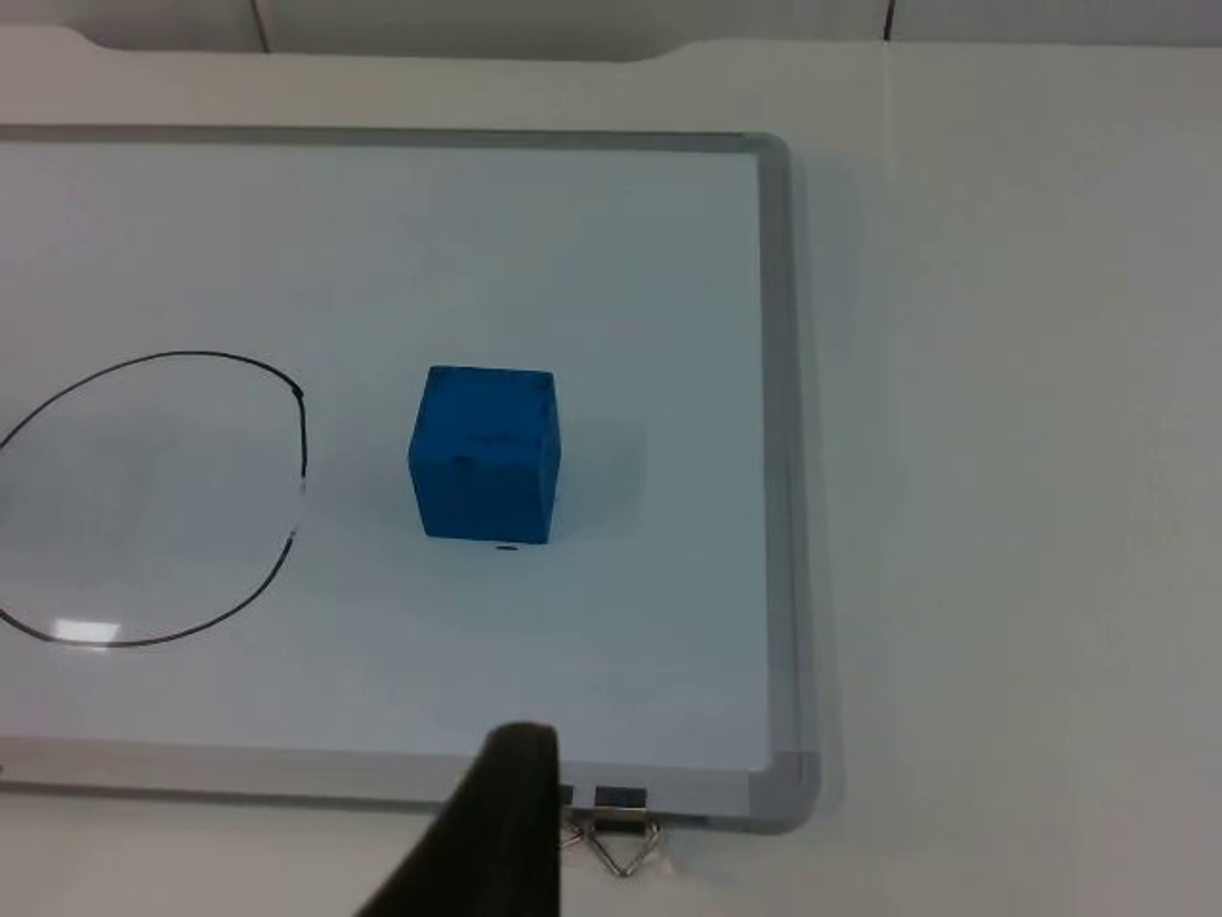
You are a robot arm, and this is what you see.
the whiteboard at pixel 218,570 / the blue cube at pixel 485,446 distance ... 0.123 m
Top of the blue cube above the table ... 0.058 m
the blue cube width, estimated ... 0.060 m
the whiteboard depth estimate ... 0.460 m
